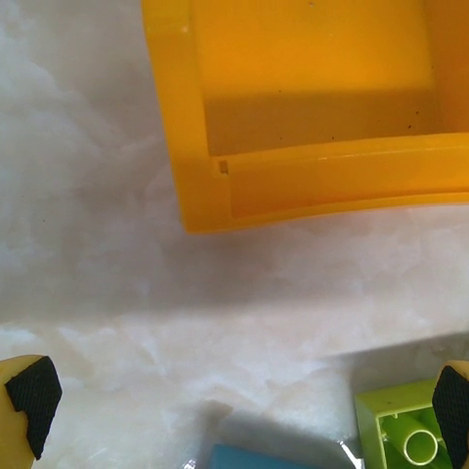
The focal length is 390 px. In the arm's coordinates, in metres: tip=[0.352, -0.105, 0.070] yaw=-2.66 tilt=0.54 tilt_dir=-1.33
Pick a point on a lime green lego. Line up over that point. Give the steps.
Lime green lego: at (399, 429)
Spot straight below the gripper: (224, 334)
Error right in the image ≈ 0.063 m
Error up in the image ≈ -0.032 m
Image right, in the arm's axes = (cos(yaw), sin(yaw)) = (cos(-2.66), sin(-2.66)) = (-0.886, -0.463)
Image up, in the arm's axes = (-sin(yaw), cos(yaw)) = (0.463, -0.886)
Move = error right × image right + error up × image up = 0.063 × (-0.886, -0.463) + (-0.032) × (0.463, -0.886) = (-0.071, -0.001) m
New position = tip + move = (0.352, -0.105) + (-0.071, -0.001) = (0.281, -0.106) m
Distance to move = √((-0.071)² + (-0.001)²) = 0.071 m
Lined up already (within 0.02 m)? 0.071 ≥ 0.02, so no
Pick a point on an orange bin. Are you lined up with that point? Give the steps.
Orange bin: at (305, 107)
Spot straight below the gripper: (224, 334)
Error right in the image ≈ 0.032 m
Error up in the image ≈ 0.092 m
Image right, in the arm's axes = (cos(yaw), sin(yaw)) = (cos(-2.66), sin(-2.66)) = (-0.886, -0.463)
Image up, in the arm's axes = (-sin(yaw), cos(yaw)) = (0.463, -0.886)
Move = error right × image right + error up × image up = 0.032 × (-0.886, -0.463) + 0.092 × (0.463, -0.886) = (0.014, -0.096) m
New position = tip + move = (0.352, -0.105) + (0.014, -0.096) = (0.366, -0.201) m
Distance to move = √(0.014² + (-0.096)²) = 0.097 m
Lined up (within 0.02 m)? 0.097 ≥ 0.02, so no
